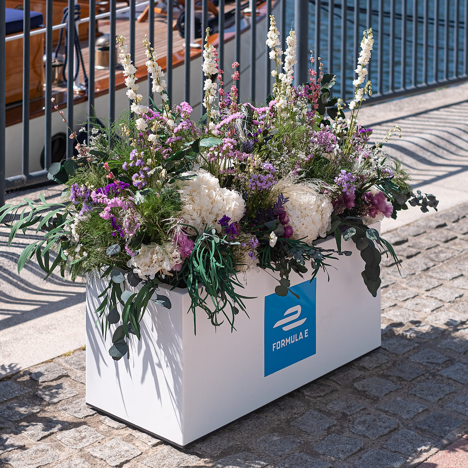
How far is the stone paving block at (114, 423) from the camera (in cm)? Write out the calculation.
Endpoints: (100, 418), (123, 428)
Actual size: about 10.4 cm
Size in the image = sqrt((123 - 100)^2 + (428 - 418)^2) = 25 px
Focal length: about 1330 px
Distance = focal length * actual size / size in the image = 1330 * 10.4 / 25 = 553.3 cm
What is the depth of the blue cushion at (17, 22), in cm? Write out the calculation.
Endpoints: (5, 21), (43, 21)
Actual size: about 29.0 cm
Size in the image = 43 - 5 = 38 px
Distance = focal length * actual size / size in the image = 1330 * 29.0 / 38 = 1015.0 cm
